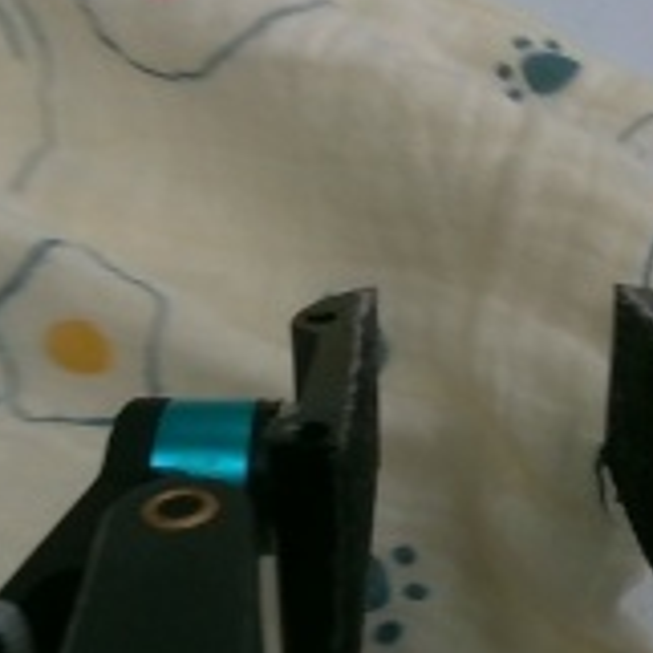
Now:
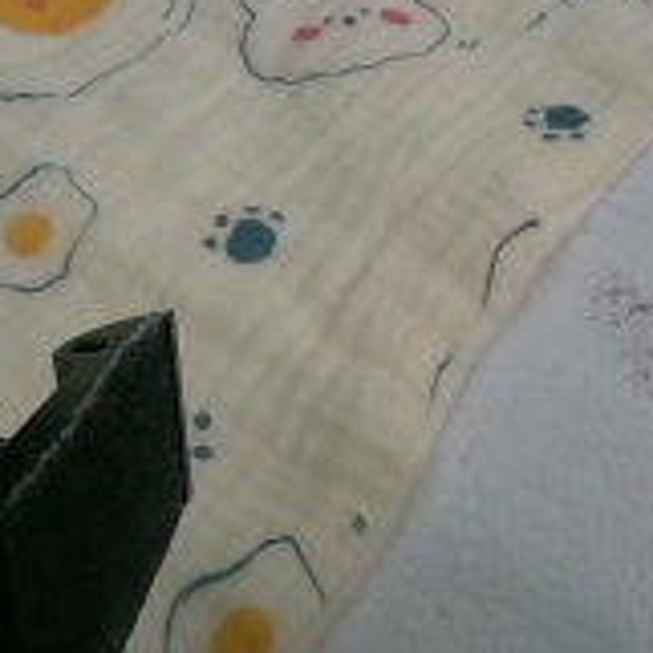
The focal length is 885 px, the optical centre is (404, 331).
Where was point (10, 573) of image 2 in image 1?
on the gripper
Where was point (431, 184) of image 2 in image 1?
hidden
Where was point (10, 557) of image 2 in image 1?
on the gripper
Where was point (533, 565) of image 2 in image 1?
out of view
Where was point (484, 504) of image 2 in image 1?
out of view
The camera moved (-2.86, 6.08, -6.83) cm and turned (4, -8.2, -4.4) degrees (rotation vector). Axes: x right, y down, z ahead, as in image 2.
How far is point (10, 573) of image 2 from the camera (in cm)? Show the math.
Same point in image 1: it moves with the camera, so can't triangulate
Depth: about 6.6 cm
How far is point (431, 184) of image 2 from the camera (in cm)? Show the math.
Same point in image 1: hidden, so can't triangulate
Depth: about 18.8 cm
